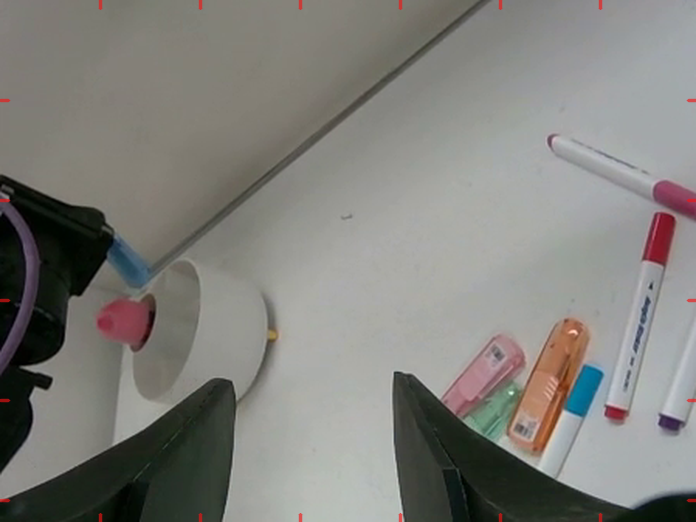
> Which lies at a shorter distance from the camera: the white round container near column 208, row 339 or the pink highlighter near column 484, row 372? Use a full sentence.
Between the white round container near column 208, row 339 and the pink highlighter near column 484, row 372, the lens is nearest to the pink highlighter.
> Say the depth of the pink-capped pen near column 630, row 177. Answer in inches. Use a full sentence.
From the viewpoint of this photo, the pink-capped pen near column 630, row 177 is 15.1 inches away.
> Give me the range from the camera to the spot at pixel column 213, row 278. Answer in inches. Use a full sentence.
The distance from the camera to the spot at pixel column 213, row 278 is 23.4 inches.
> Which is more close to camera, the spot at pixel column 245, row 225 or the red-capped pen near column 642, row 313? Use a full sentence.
Between the spot at pixel column 245, row 225 and the red-capped pen near column 642, row 313, the one more in the foreground is the red-capped pen near column 642, row 313.
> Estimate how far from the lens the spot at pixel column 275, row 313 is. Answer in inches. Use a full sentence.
From where the picture was taken, the spot at pixel column 275, row 313 is about 25.2 inches away.
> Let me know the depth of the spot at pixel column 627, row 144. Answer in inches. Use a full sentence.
By my estimate, the spot at pixel column 627, row 144 is 15.7 inches from the camera.
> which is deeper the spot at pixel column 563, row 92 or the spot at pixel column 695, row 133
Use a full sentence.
Of the spot at pixel column 563, row 92 and the spot at pixel column 695, row 133, the one with the larger depth is the spot at pixel column 563, row 92.
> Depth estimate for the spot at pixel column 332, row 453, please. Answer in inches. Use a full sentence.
Along the camera's viewing axis, the spot at pixel column 332, row 453 is 20.2 inches out.
